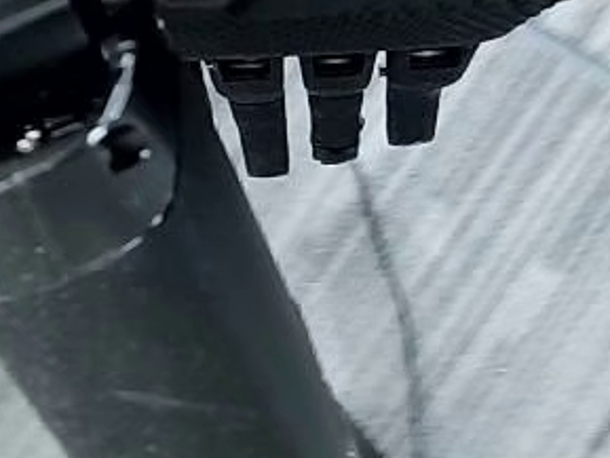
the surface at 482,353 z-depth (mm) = 572
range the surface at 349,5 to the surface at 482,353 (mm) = 547
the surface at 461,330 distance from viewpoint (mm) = 576
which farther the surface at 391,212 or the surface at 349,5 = surface at 391,212
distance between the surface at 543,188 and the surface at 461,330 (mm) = 147
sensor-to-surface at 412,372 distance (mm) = 575
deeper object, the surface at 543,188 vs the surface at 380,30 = surface at 543,188
